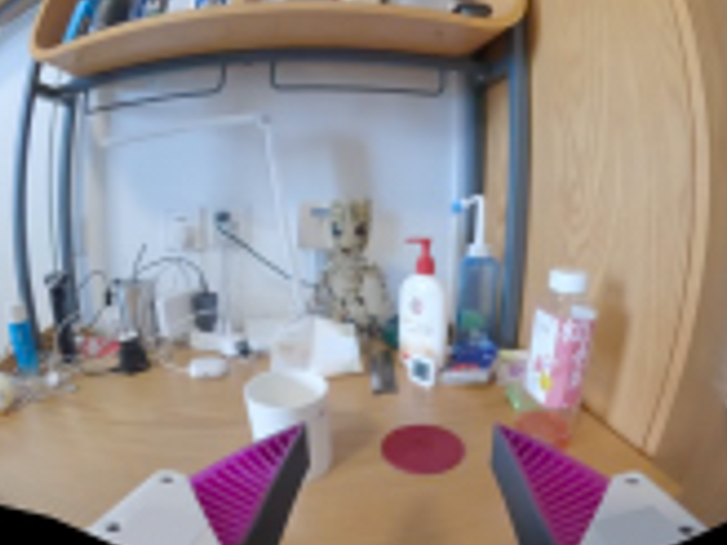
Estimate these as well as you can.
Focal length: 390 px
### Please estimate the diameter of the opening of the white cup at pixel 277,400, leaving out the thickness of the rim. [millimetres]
70mm

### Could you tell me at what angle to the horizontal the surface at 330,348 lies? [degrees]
69 degrees

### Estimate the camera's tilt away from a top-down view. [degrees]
79 degrees

